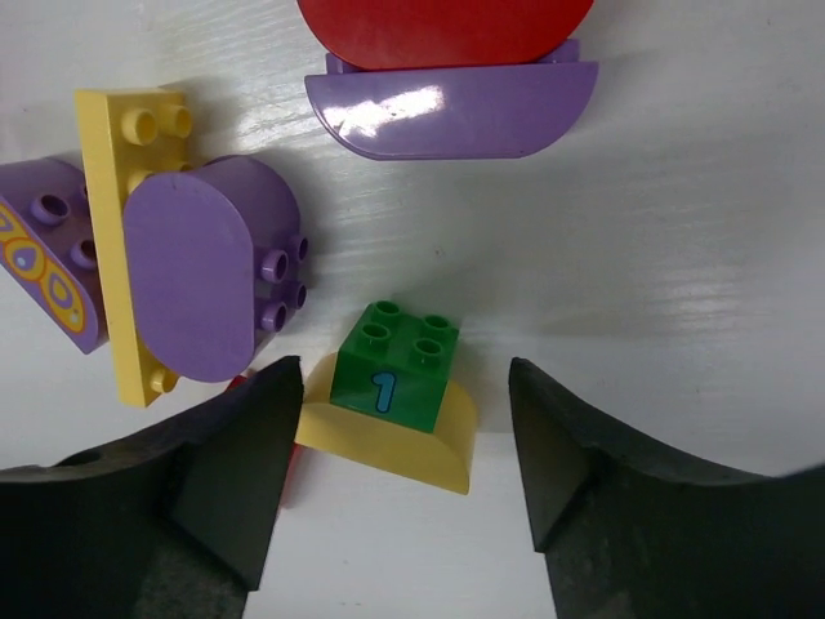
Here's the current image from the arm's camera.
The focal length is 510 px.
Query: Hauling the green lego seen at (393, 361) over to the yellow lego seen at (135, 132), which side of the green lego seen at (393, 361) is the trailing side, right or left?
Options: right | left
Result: right
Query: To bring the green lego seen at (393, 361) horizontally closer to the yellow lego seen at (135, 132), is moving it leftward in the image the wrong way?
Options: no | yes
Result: no
